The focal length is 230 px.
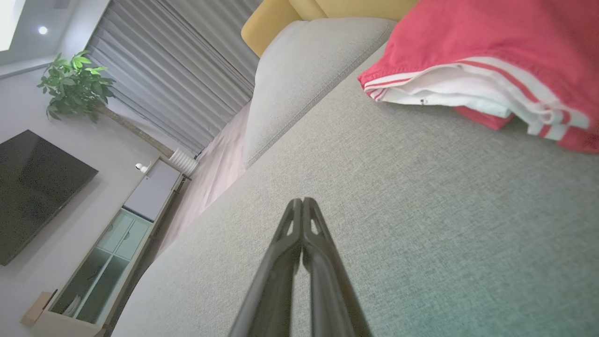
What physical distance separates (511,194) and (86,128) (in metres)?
3.833

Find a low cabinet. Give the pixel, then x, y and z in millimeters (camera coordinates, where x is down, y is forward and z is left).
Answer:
(107, 248), at (505, 1848, 1576)

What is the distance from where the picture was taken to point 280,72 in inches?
34.61

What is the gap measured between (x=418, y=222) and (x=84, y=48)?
4.474 metres

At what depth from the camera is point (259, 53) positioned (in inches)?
99.87

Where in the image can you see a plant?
(74, 84)

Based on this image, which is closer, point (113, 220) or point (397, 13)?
point (397, 13)

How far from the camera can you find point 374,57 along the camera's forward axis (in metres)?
0.360

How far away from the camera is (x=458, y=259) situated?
0.127 metres

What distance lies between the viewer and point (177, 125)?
373.1cm

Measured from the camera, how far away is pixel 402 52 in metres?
0.199

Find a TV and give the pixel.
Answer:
[32, 191]

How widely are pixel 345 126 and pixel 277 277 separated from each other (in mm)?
236

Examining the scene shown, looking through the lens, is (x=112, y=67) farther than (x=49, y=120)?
Yes

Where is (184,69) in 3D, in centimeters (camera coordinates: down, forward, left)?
(-169.4, 325.8, 164.8)

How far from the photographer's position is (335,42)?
61.6cm

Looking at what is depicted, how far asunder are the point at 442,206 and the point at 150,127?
433.9cm

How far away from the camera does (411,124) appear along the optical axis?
20.2 centimetres

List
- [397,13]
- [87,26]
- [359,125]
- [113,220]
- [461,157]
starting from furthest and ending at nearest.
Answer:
[87,26] > [113,220] > [397,13] > [359,125] > [461,157]

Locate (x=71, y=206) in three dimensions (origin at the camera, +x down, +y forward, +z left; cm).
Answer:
(18.0, 212.3, 218.3)

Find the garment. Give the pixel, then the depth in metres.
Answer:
[491,52], 0.140 metres
